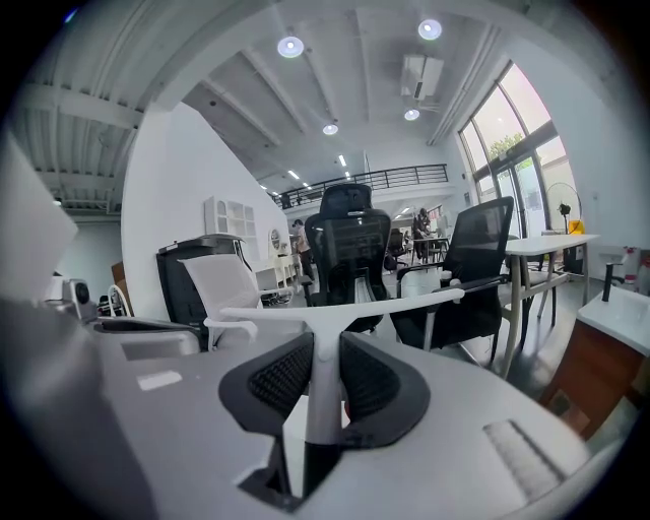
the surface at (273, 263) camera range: 318.6 cm
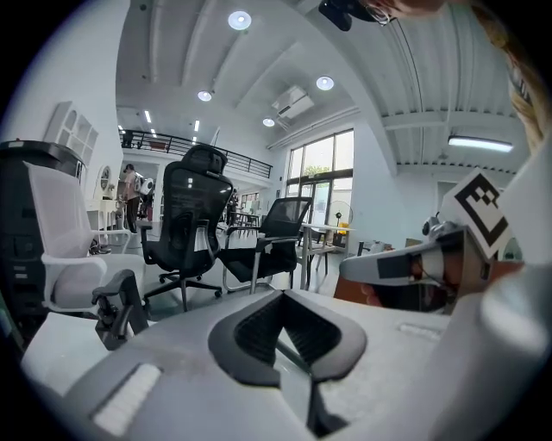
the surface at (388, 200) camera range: 277.2 cm
